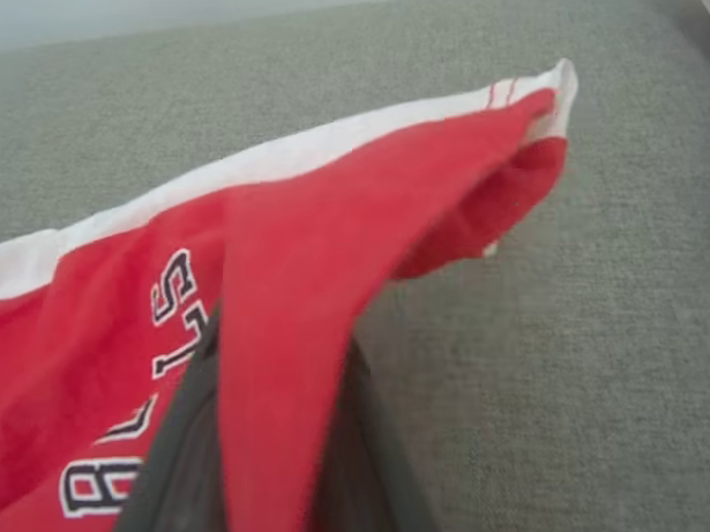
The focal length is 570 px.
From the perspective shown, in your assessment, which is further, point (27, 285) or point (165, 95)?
point (165, 95)

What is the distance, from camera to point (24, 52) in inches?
10.72

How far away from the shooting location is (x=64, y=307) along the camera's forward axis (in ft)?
0.51

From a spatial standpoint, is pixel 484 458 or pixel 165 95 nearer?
pixel 484 458

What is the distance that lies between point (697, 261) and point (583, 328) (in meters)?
0.04

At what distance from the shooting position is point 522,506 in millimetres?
134

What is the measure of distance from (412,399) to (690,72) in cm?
16.3

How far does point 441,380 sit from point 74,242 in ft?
0.38

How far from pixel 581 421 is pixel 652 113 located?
115mm

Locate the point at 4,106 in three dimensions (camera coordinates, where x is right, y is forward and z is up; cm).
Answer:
(-16.2, 24.0, 7.3)

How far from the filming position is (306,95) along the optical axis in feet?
0.73

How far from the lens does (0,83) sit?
0.25 meters

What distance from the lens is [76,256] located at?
164 millimetres

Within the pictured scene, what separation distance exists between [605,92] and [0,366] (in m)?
0.22

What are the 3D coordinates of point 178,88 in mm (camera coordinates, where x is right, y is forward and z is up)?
(-76, 234, 77)

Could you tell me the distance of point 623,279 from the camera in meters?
0.16

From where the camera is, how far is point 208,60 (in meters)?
0.24

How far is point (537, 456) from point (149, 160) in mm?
159

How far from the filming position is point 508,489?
0.14 meters

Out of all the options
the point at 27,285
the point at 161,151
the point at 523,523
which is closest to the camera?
the point at 523,523

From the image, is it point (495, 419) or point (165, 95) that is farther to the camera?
point (165, 95)

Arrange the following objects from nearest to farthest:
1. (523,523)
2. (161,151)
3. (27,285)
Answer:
(523,523) < (27,285) < (161,151)

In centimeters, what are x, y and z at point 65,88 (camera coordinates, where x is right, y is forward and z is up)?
(-13.4, 24.4, 8.2)
